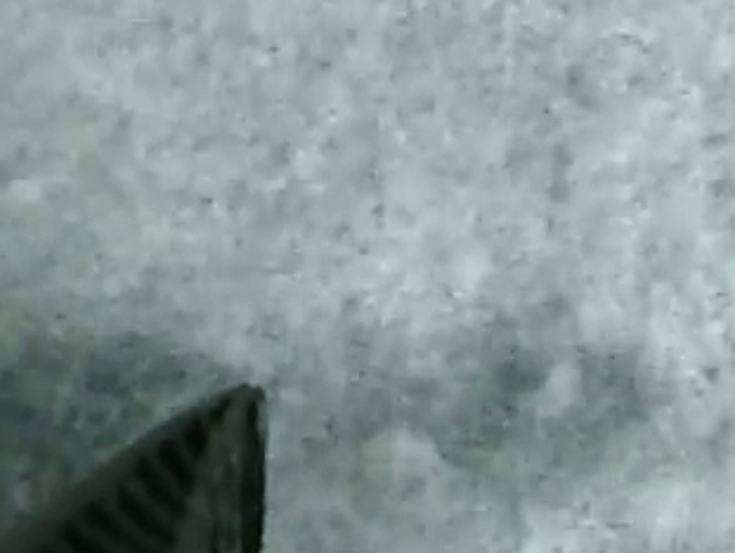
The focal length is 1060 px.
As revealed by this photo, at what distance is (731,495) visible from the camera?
0.482 feet

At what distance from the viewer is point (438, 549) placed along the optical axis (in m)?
0.144

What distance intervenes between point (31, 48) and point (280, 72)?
0.118 ft

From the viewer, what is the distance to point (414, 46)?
155 millimetres

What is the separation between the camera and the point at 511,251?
151 millimetres

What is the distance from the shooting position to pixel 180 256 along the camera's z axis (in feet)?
0.485

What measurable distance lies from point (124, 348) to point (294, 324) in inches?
0.92

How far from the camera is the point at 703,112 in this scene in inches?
6.11

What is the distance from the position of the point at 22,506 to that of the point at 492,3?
0.096 meters

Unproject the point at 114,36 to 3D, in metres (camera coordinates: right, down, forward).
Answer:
(-0.037, -0.035, 0.153)

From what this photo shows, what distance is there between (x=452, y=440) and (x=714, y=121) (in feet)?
0.197

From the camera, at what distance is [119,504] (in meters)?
0.103

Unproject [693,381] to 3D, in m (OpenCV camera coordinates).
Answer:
(0.045, 0.014, 0.149)

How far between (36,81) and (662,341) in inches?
3.77

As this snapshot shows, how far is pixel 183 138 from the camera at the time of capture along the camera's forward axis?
151 mm

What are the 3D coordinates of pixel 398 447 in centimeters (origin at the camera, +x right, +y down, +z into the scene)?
(0.4, 2.3, 14.5)

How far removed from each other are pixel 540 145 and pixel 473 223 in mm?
15

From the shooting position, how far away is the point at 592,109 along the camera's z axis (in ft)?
0.507
